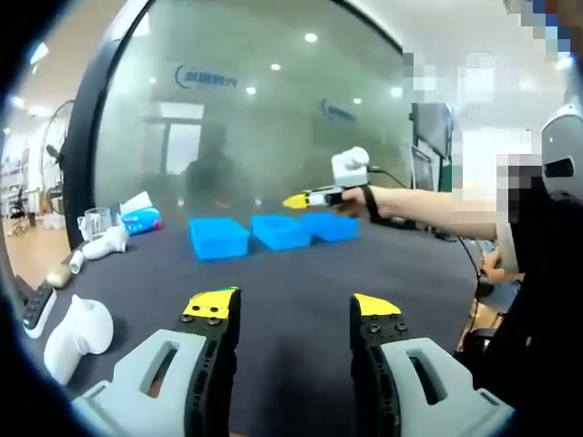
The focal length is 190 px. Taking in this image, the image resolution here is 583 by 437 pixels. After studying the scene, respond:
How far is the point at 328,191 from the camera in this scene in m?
0.388

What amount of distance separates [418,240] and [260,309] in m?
0.609

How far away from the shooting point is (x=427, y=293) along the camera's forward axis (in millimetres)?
271

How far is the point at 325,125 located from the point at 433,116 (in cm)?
59.1

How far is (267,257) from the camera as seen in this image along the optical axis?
0.424 meters

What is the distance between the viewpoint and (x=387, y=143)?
1097 mm

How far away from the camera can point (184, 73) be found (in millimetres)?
466

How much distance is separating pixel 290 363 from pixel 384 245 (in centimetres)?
47.8

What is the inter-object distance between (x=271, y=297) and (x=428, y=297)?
0.269 metres

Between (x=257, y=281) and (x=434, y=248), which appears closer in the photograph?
(x=257, y=281)

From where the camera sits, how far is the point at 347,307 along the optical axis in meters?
0.254

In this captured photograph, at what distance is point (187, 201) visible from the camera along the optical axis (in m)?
0.589

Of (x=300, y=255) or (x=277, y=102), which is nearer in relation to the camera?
(x=300, y=255)

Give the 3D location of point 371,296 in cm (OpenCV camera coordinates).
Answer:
(12.0, 13.6, 28.0)

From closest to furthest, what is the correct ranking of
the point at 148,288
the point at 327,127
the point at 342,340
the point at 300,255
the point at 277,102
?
the point at 342,340, the point at 148,288, the point at 300,255, the point at 277,102, the point at 327,127

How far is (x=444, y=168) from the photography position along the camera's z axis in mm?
1180

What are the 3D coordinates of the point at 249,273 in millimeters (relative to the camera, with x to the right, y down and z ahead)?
(-91, 112, 340)
